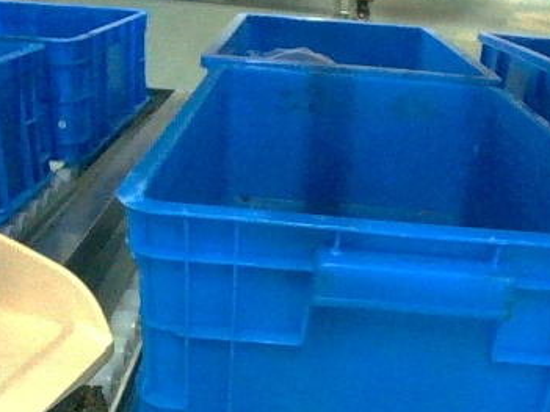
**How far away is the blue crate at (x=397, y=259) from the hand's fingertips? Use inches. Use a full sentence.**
The gap from the gripper tips to the blue crate at (x=397, y=259) is around 9.3 inches.

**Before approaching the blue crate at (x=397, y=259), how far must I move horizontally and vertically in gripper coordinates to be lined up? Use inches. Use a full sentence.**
The sideways and vertical offset from the gripper's axis to the blue crate at (x=397, y=259) is 1.9 inches right and 4.1 inches down.

